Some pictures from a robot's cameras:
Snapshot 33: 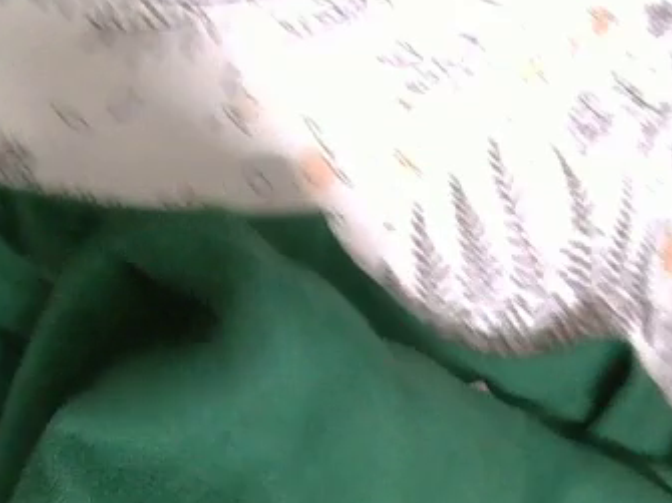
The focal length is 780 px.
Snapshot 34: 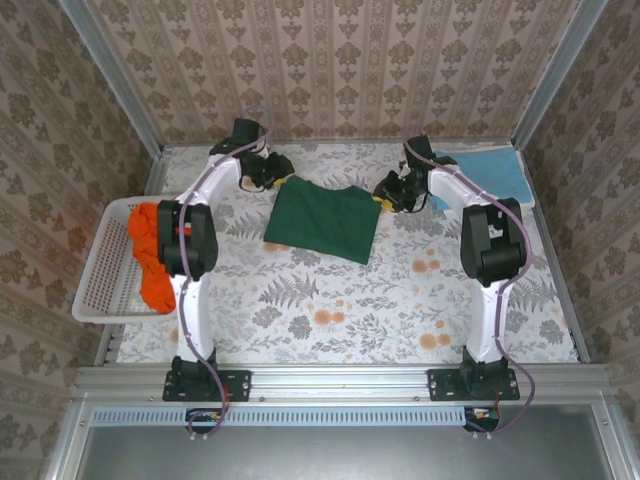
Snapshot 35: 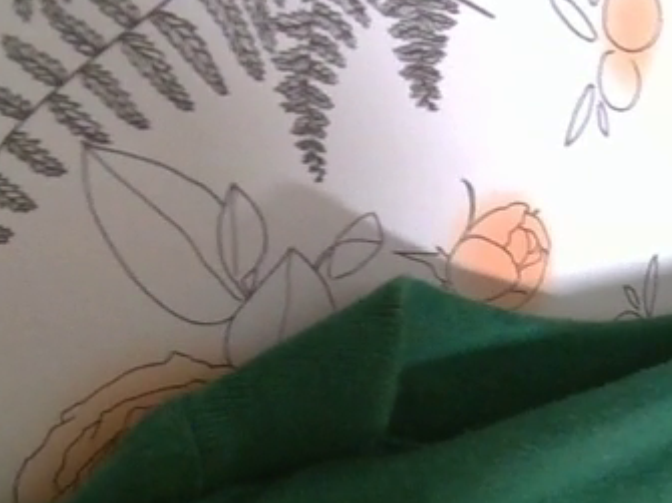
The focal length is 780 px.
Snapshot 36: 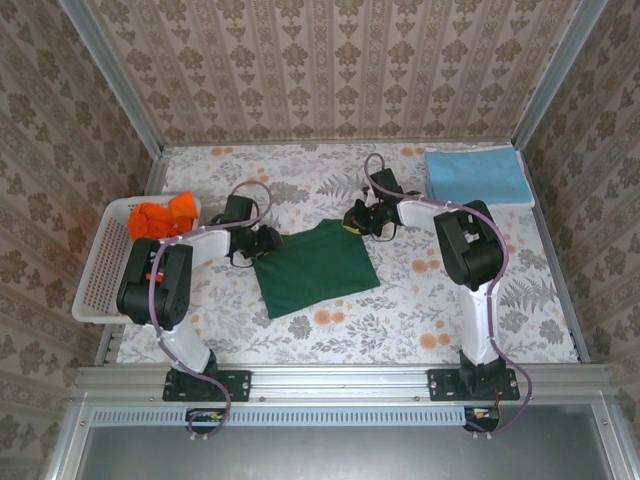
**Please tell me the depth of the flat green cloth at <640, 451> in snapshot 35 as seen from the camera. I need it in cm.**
It's about 11.1 cm away.

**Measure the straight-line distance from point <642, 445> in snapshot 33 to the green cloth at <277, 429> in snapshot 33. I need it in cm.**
I'd say 18.1 cm.

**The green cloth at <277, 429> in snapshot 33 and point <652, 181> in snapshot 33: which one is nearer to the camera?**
The green cloth at <277, 429> in snapshot 33, by the look of it.

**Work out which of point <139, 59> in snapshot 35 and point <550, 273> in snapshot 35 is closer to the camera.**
It looks like point <139, 59> in snapshot 35 is nearer.

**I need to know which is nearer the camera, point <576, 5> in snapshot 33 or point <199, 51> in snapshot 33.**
Closer: point <199, 51> in snapshot 33

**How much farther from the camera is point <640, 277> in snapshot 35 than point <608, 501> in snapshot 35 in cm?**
About 2.1 cm.

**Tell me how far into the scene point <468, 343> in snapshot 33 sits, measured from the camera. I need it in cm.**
Approximately 24.4 cm.

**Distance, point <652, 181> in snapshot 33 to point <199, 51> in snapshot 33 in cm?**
approx 19.2 cm

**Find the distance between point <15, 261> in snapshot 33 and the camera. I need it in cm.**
15.1 cm, roughly.

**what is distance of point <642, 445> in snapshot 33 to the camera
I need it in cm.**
28.3 cm, roughly.

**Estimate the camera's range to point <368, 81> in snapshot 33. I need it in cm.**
The depth is 21.6 cm.

